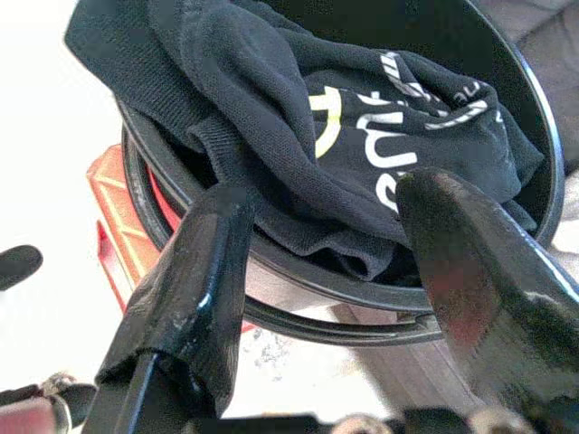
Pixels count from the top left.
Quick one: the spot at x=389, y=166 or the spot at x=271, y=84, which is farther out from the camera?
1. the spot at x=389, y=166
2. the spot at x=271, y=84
1
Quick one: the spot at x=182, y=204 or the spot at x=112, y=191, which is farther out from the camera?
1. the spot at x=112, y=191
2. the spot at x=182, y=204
1
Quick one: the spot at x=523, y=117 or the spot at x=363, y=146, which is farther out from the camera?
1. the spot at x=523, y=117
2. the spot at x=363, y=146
1
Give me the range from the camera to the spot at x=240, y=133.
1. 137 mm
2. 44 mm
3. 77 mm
1
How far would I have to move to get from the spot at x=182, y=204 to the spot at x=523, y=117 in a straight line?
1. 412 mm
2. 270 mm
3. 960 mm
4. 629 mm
2
